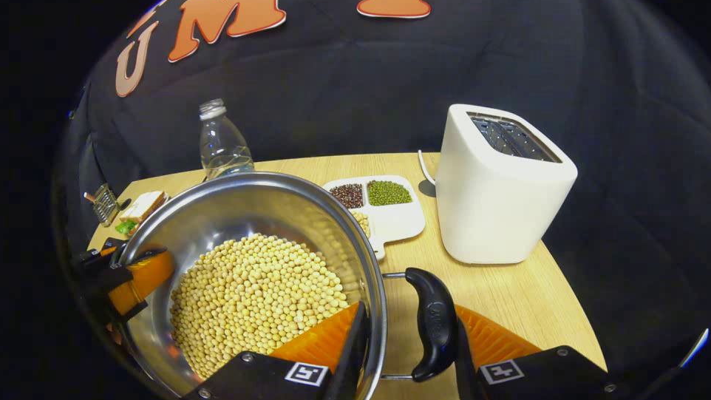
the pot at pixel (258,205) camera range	9 inches
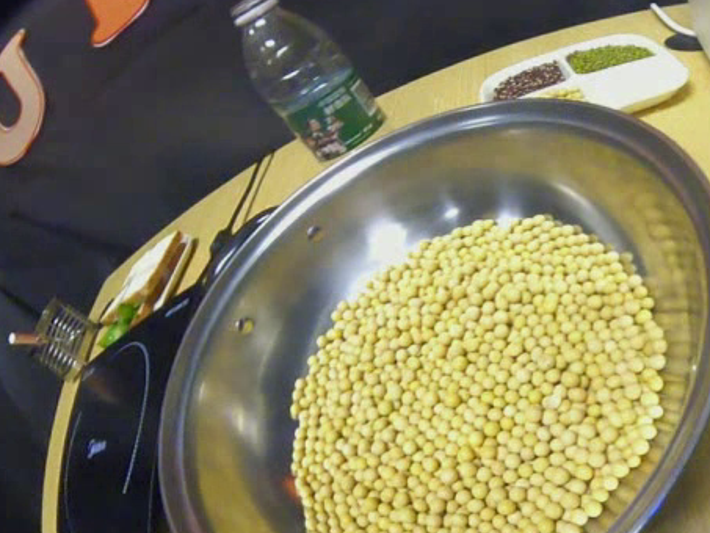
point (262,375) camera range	11 inches
